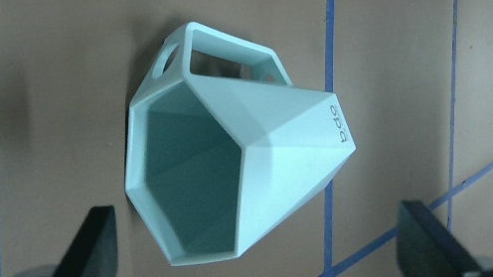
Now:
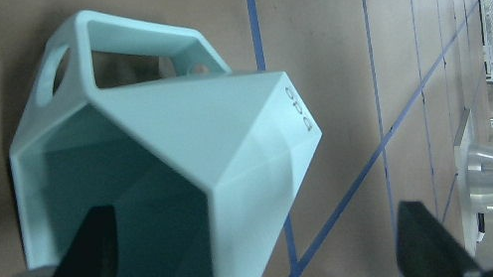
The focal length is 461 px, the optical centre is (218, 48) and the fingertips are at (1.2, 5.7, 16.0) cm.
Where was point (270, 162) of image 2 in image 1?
[297, 149]
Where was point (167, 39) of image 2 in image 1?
[248, 52]
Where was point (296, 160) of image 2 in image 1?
[323, 157]
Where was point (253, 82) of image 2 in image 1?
[304, 95]
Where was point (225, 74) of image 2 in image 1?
[285, 86]
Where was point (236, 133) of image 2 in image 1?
[275, 122]
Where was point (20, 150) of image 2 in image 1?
[136, 104]
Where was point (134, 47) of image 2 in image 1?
[223, 53]
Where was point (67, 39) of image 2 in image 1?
[178, 39]
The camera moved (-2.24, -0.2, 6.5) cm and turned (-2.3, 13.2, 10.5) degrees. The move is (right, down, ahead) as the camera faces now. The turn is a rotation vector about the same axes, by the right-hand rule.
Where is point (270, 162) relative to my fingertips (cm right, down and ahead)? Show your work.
In image 1: (297, 149)
Lens distortion: small
With the camera's turn undone = (297, 149) rotated by (2.3, -13.2, -10.5) degrees = (205, 122)
Disparity in x = 205 - 270 = -65 px
Pixels from centre = 205 - 218 = -13 px
Depth = (focal length × move right - pixels from centre × move ahead) / disparity = (461 × (-2.24) - (-13) × 6.5) / (-65) = (-1032.64 - (-84.5)) / (-65) = -948.14 / (-65) = 14.6 cm
Right of the camera = (x - centre x) × depth / focal length = (270 - 218) × 14.6 / 461 = 1.6 cm
Down from the camera = (y - centre y) × depth / focal length = (162 - 48) × 14.6 / 461 = 3.6 cm
From the fingertips = (right, down, depth) - fingertips = (1.6, 3.6, 14.6) - (1.2, 5.7, 16.0) = (0.4, -2.1, -1.4) cm
Between the fingers? no
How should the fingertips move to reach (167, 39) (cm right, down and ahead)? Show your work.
In image 1: (248, 52)
Lens distortion: small
With the camera's turn undone = (248, 52) rotated by (2.3, -13.2, -10.5) degrees = (140, 38)
Disparity in x = 140 - 167 = -27 px
Pixels from centre = 140 - 218 = -78 px
Depth = (focal length × move right - pixels from centre × move ahead) / disparity = (461 × (-2.24) - (-78) × 6.5) / (-27) = (-1032.64 - (-507)) / (-27) = -525.64 / (-27) = 19.5 cm
Right of the camera = (x - centre x) × depth / focal length = (167 - 218) × 19.5 / 461 = -2.2 cm
Down from the camera = (y - centre y) × depth / focal length = (39 - 48) × 19.5 / 461 = -0.4 cm
From the fingertips = (right, down, depth) - fingertips = (-2.2, -0.4, 19.5) - (1.2, 5.7, 16.0) = (-3.4, -6.1, 3.5) cm
Between the fingers? no
